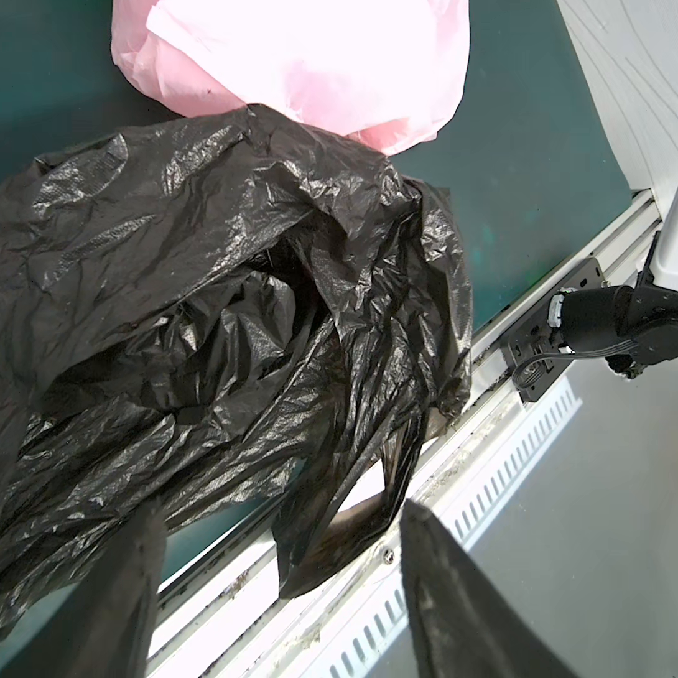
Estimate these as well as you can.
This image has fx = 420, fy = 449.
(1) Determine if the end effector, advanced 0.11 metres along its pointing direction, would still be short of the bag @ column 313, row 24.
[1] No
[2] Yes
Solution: 2
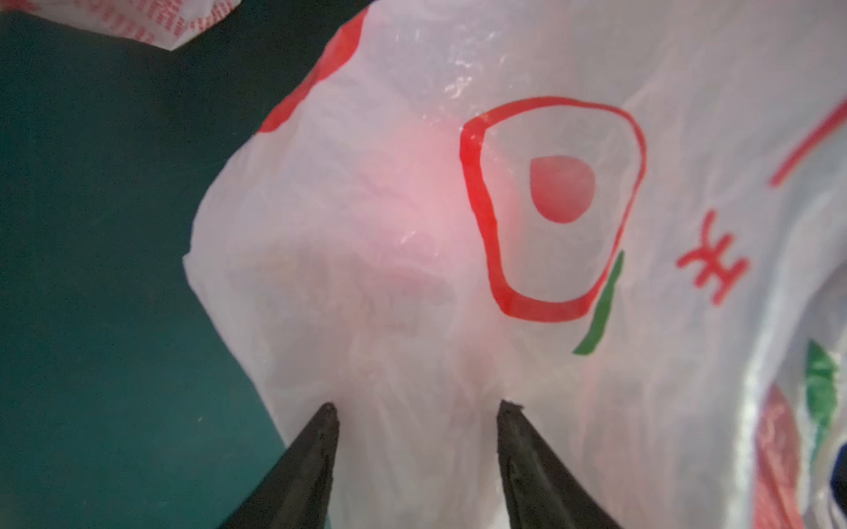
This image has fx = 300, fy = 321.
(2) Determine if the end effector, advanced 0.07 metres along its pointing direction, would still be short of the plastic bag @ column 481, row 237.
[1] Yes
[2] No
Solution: 1
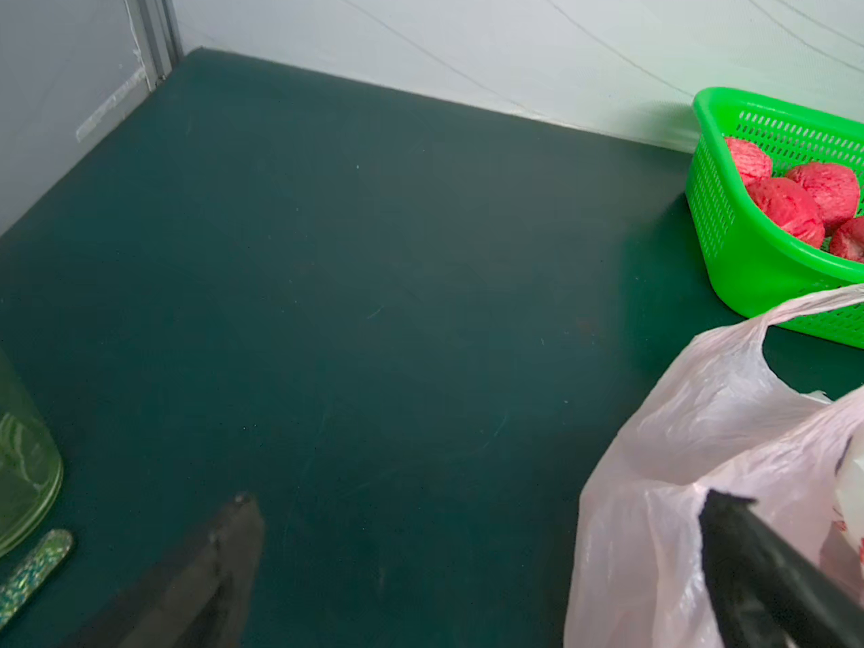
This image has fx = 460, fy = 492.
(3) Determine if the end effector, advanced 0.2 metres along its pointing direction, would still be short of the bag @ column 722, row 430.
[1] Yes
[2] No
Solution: 2
